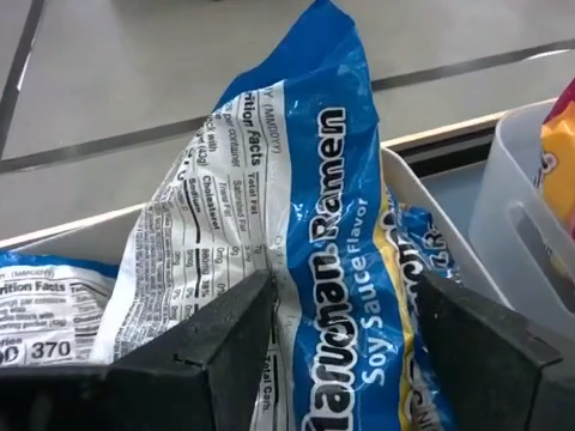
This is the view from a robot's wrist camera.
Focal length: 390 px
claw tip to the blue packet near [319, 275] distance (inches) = 0.5
